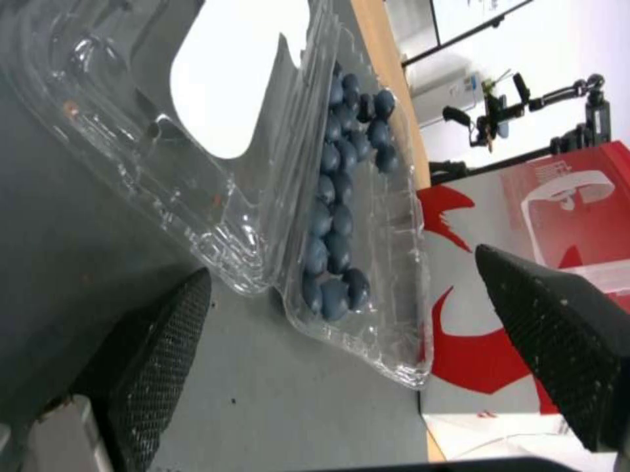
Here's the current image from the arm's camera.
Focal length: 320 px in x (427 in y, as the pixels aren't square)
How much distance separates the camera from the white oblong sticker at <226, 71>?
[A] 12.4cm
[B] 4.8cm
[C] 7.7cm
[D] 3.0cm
[A] 12.4cm
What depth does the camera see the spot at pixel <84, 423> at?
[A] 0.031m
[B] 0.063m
[B] 0.063m
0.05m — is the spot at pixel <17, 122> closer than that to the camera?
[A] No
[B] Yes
[A] No
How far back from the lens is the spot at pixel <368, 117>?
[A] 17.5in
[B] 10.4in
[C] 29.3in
[B] 10.4in
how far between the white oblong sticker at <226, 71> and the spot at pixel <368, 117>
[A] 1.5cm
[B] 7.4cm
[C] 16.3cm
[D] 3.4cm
[C] 16.3cm
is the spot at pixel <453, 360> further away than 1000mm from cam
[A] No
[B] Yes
[A] No
